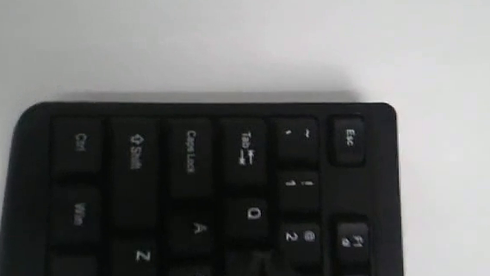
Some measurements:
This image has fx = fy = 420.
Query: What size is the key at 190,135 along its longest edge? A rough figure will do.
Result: about 3 centimeters
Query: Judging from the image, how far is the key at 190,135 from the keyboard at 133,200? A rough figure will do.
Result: about 3 centimeters
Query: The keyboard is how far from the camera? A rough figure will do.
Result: about 15 centimeters
